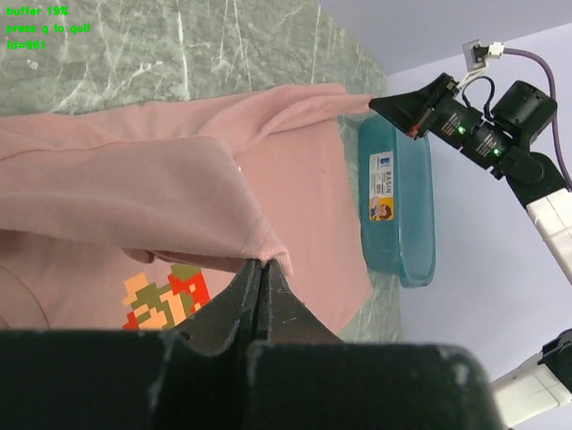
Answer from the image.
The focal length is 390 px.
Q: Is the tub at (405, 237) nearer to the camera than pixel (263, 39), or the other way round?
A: Pixel (263, 39).
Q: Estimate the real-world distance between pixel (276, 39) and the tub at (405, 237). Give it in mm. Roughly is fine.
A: 406 millimetres.
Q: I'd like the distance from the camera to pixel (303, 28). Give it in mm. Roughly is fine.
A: 615 millimetres.
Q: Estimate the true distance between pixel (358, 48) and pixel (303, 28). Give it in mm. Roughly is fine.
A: 229 millimetres.
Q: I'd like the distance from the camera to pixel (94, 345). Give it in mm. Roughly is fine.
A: 33 millimetres.
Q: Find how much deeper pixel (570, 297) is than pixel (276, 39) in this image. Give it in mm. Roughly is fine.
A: 197 millimetres.
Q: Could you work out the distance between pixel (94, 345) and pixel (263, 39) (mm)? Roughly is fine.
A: 546 millimetres.
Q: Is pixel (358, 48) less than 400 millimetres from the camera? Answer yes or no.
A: No.
